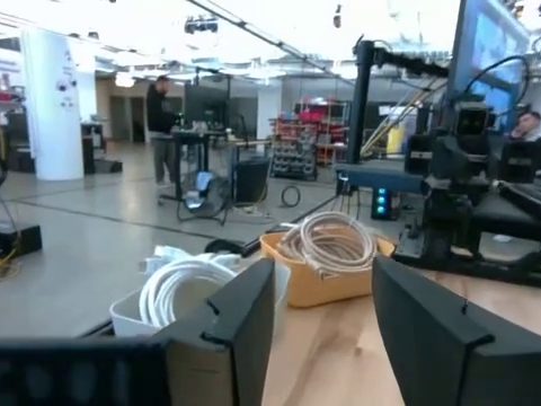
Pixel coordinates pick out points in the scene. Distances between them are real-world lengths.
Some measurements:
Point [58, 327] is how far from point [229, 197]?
Roughly 201 centimeters in a straight line.
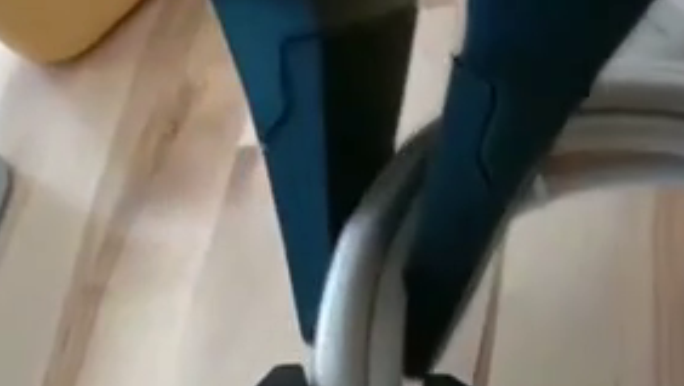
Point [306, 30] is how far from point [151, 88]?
Roughly 19 centimeters in a straight line.
